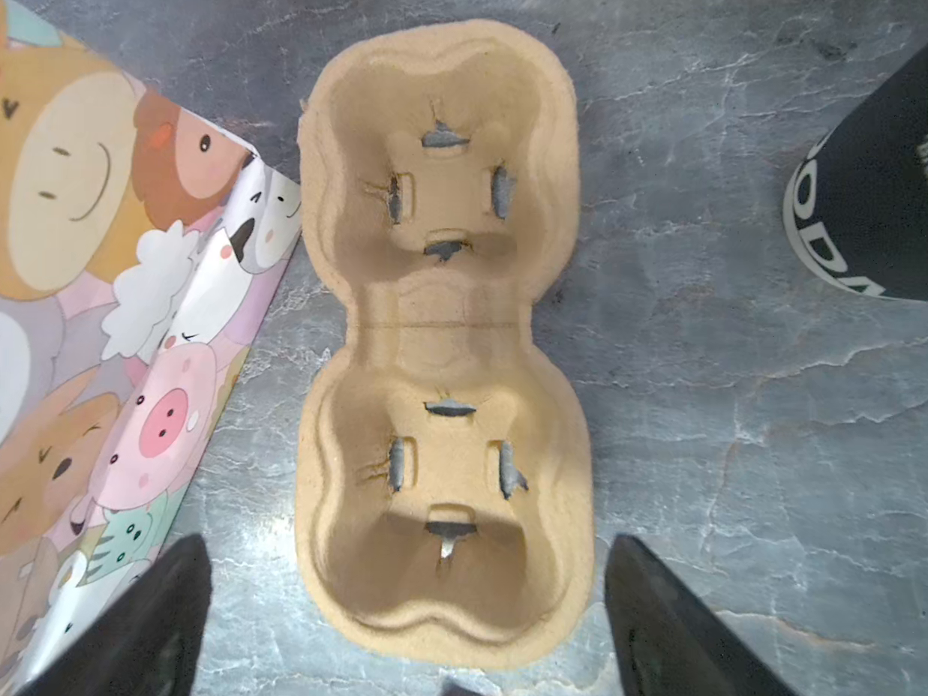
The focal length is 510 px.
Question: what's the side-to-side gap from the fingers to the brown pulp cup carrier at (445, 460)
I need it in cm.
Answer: 1.9 cm right

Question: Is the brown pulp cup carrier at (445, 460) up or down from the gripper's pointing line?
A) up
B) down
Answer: B

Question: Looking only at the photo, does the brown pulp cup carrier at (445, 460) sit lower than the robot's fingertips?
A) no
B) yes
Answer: A

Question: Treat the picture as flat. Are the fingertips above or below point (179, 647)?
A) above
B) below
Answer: A

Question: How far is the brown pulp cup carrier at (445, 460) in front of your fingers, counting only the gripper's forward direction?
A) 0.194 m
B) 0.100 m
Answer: B

